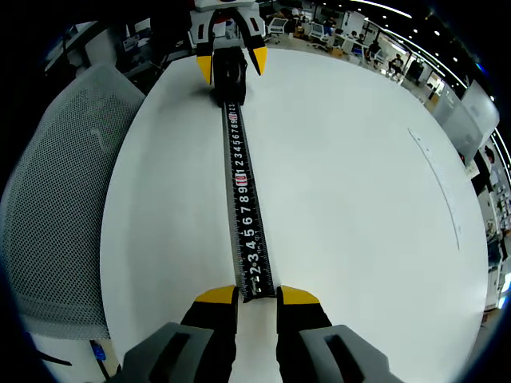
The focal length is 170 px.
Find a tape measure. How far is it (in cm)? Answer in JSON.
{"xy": [247, 231], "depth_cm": 13.6}
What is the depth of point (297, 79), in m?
0.277
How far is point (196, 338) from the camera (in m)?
0.045
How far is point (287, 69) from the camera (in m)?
0.300
